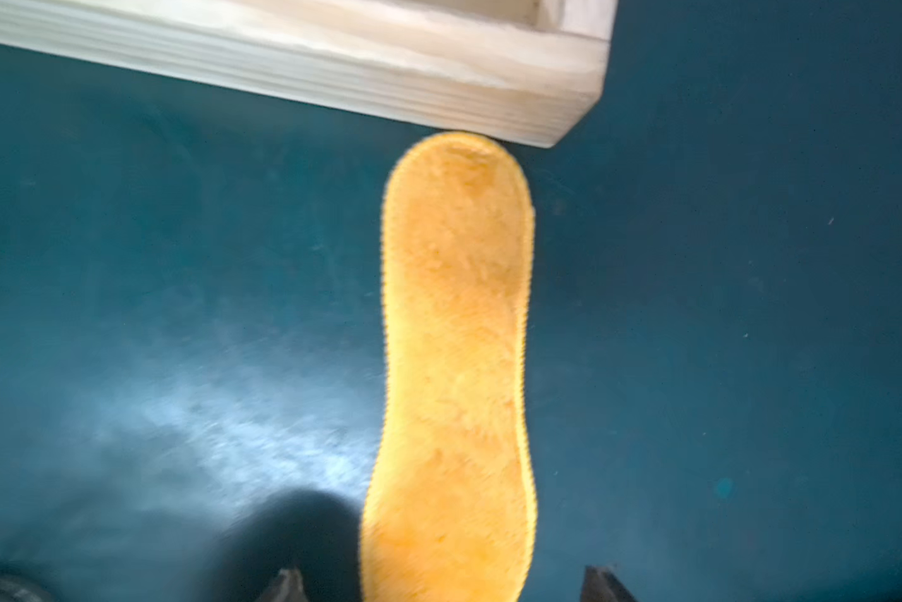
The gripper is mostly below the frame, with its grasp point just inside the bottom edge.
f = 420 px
### How far past the fingertips, in the pointing direction, is the mustard-orange insole at 451,410, in millimeters? Answer in JSON.
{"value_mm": 95}

